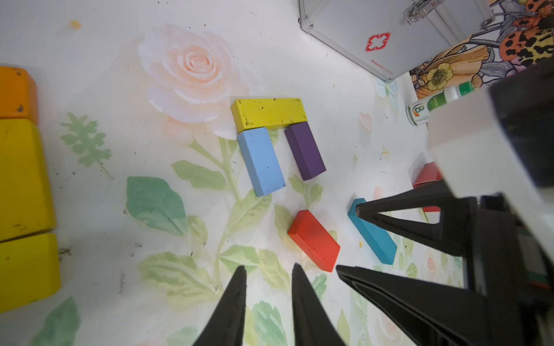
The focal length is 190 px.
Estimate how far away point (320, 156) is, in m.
0.234
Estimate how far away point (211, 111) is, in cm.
18.6
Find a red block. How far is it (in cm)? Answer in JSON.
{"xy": [313, 239], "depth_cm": 20.1}
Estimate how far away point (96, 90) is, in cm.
14.1
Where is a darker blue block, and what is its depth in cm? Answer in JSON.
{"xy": [374, 236], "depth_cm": 25.9}
